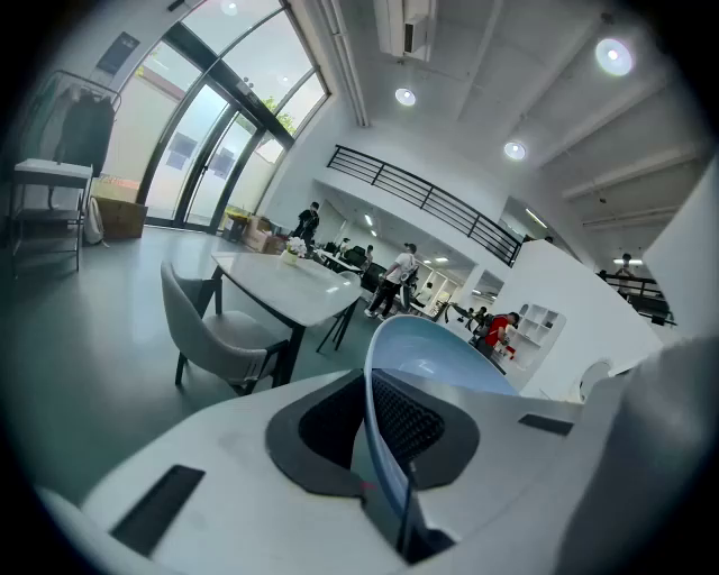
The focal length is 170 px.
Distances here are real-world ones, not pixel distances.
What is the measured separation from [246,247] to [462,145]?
6287 millimetres

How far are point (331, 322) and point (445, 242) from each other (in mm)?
3503

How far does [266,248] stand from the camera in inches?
129.29

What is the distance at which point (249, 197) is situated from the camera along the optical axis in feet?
10.379

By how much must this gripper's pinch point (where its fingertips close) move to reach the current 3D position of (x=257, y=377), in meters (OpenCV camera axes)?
(-0.357, 0.250, 0.363)

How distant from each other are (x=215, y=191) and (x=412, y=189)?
180.19 inches

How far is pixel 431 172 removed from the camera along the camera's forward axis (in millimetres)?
3997

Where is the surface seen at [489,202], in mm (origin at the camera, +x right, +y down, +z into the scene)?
(3563, -2381, 3856)

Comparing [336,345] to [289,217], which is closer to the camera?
[336,345]

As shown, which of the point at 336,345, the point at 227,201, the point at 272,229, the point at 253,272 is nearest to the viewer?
the point at 253,272

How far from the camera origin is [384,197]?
13.732 feet

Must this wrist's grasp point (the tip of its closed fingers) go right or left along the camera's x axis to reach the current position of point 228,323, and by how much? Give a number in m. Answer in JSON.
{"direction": "left", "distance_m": 0.654}

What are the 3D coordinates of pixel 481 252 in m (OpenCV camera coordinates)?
(3.117, -0.917, 3.904)

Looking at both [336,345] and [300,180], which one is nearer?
[336,345]

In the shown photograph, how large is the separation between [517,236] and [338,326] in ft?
21.509

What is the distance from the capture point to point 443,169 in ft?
12.894

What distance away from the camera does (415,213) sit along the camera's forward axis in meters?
4.104

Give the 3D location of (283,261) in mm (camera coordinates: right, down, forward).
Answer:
(-552, -180, 1116)

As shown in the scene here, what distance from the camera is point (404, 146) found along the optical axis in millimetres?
4012

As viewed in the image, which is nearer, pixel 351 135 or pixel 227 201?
pixel 227 201

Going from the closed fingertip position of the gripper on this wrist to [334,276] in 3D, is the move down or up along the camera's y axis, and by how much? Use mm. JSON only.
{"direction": "up", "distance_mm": 144}

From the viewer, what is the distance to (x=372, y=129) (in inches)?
161.02

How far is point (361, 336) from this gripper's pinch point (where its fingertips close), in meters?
2.319

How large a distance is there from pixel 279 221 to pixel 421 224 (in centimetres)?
375.8

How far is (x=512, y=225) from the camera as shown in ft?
14.825

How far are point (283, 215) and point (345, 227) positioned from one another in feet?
12.830

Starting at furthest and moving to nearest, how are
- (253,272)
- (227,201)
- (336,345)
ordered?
(227,201) → (336,345) → (253,272)
